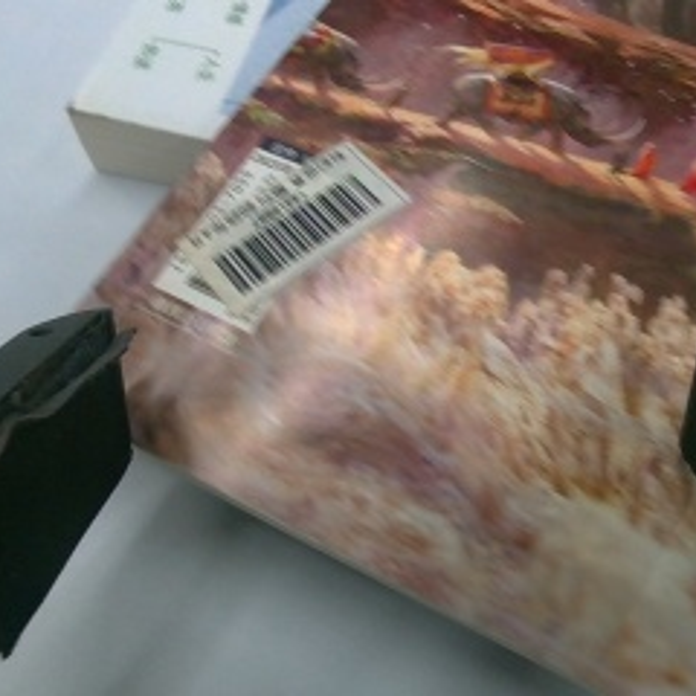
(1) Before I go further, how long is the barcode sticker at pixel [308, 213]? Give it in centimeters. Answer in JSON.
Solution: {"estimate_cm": 3.9}
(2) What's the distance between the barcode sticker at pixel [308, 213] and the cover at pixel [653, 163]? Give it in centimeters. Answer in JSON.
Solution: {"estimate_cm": 6.8}
